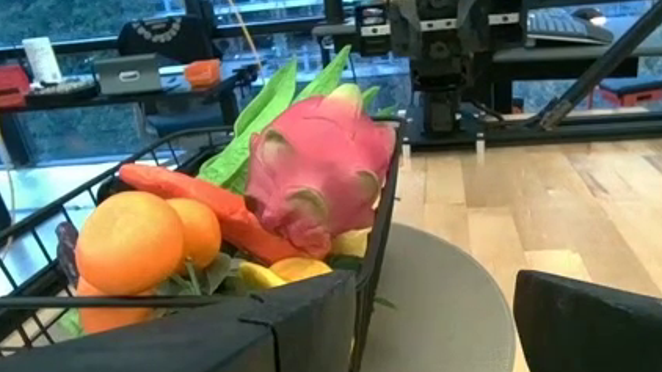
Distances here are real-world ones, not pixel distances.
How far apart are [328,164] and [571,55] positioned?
0.981 m

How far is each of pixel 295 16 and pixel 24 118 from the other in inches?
78.01

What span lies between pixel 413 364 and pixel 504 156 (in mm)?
449

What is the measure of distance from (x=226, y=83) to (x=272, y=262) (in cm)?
202.2

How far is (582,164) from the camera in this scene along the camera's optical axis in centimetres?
63.4

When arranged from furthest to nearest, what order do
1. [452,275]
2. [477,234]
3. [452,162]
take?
[452,162] > [477,234] > [452,275]

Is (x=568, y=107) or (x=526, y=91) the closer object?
(x=568, y=107)

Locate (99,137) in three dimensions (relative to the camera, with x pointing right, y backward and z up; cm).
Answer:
(-158.8, -373.5, 33.3)

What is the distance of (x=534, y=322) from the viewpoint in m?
0.097

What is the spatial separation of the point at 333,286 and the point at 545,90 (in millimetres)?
1199

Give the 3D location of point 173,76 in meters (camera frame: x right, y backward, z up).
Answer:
(-0.659, -2.260, 0.464)

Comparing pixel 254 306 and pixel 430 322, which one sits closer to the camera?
pixel 254 306

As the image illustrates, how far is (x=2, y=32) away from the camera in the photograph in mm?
3763

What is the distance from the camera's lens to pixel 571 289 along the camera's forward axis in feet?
0.273

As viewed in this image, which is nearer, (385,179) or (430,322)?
(385,179)

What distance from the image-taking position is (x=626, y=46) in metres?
0.660

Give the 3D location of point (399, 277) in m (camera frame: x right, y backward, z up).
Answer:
(0.060, -0.436, -0.079)

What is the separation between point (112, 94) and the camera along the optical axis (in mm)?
2078

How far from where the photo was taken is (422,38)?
56.8 centimetres

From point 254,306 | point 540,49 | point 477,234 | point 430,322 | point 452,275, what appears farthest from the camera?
point 540,49

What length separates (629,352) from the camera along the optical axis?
67 millimetres

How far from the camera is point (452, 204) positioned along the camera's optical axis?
0.569 metres
